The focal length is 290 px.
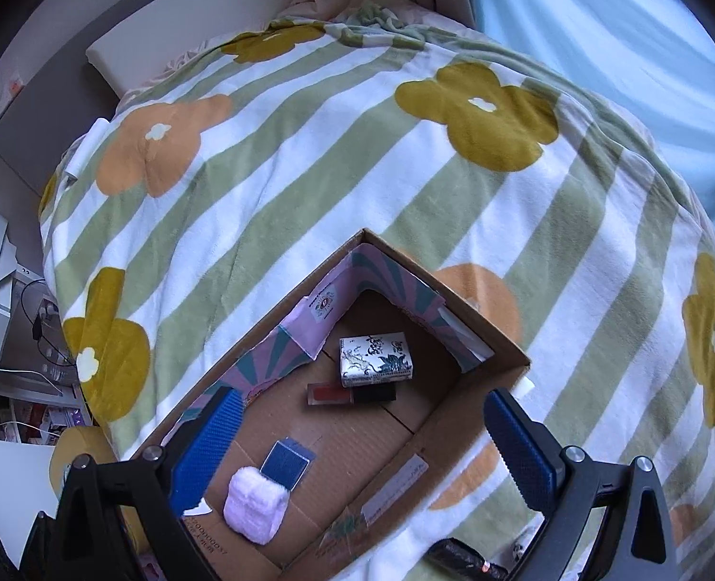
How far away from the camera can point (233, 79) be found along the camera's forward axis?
437 millimetres

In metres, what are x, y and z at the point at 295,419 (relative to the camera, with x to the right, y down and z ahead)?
(-0.060, 0.124, 0.260)

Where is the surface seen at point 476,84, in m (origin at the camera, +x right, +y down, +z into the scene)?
(0.200, -0.354, 0.377)

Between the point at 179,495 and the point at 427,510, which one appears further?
the point at 427,510

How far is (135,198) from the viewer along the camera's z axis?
35.3 centimetres

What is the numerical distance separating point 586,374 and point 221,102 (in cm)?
67.4

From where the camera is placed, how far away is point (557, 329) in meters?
0.262

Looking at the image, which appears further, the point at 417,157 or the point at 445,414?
the point at 417,157

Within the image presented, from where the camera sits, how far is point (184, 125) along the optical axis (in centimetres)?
37.6

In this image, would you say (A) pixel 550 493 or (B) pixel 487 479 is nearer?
(A) pixel 550 493

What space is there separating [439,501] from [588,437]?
0.596ft

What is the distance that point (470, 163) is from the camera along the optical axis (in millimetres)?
326

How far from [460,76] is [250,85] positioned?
14.93 inches

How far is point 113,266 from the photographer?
1.082 feet

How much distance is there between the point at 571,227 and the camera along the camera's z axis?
280mm

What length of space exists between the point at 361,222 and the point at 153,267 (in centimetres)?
29.2

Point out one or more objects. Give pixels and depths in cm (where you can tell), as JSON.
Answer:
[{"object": "green-striped flower blanket", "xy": [312, 150], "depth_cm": 36.2}, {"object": "black cylinder", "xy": [464, 560]}, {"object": "open cardboard box", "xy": [498, 353], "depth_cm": 19.8}, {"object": "white printed pack", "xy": [376, 359], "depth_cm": 24.9}, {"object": "fluffy pink cloth", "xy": [255, 505], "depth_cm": 20.6}, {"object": "small blue box", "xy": [287, 464], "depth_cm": 22.5}]

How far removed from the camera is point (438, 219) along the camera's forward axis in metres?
0.317
